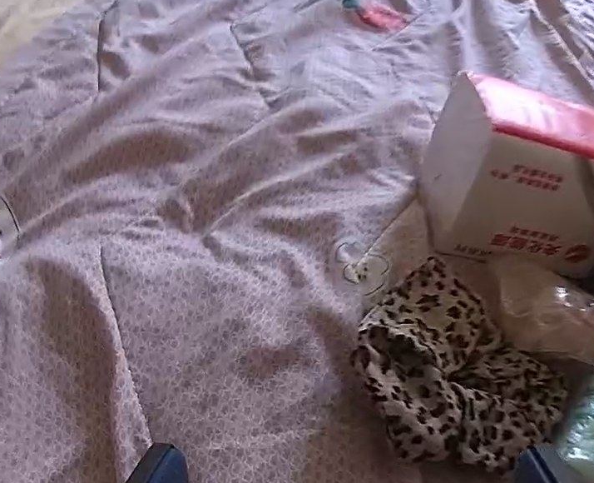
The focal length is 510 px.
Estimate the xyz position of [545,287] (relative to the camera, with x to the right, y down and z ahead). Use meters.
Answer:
(0.114, 0.019, 0.216)

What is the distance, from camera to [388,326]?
0.201 m

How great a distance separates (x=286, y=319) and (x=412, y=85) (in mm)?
241

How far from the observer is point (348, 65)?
0.374m

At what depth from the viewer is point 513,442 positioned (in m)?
0.186

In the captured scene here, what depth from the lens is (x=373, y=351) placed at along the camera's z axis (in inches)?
7.39

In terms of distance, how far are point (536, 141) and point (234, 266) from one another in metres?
0.153

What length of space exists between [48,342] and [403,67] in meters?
0.326

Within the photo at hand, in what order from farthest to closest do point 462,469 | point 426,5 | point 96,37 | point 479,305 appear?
point 426,5
point 96,37
point 479,305
point 462,469

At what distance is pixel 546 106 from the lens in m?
0.243

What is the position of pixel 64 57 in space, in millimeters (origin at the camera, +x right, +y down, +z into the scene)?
(-164, -132, 316)

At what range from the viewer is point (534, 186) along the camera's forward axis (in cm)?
22.9

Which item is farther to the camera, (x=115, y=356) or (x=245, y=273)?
(x=245, y=273)

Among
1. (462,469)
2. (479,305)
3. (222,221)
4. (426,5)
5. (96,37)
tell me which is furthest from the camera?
(426,5)

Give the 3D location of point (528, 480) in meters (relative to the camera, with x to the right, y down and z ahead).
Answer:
(0.050, 0.051, 0.095)

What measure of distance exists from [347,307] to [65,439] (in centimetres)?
13.4

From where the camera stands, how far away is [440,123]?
0.937ft

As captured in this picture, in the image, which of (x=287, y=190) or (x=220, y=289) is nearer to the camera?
(x=220, y=289)

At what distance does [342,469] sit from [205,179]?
16.6 centimetres

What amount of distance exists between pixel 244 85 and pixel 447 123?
0.449 feet

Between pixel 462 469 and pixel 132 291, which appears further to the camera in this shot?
pixel 132 291

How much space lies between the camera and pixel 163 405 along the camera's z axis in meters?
0.190

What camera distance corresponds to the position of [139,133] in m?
0.281
